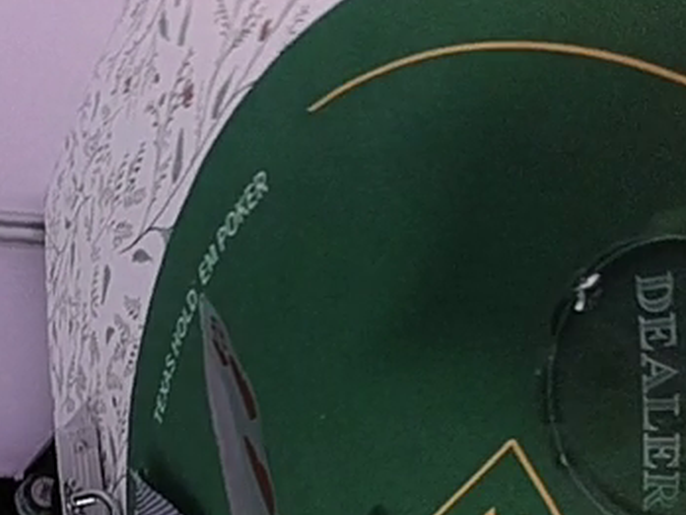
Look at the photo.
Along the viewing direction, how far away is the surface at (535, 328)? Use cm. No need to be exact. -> 15
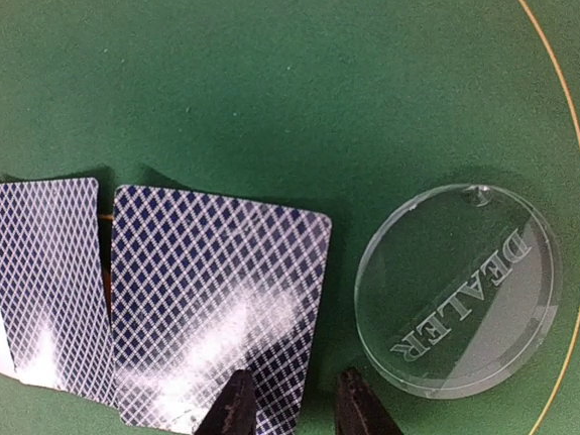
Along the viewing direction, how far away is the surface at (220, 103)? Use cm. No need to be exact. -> 9
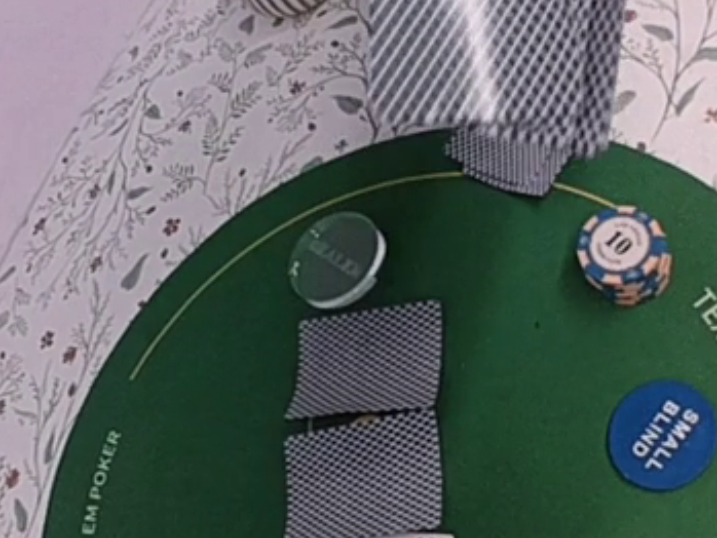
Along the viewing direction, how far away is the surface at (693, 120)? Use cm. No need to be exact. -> 34
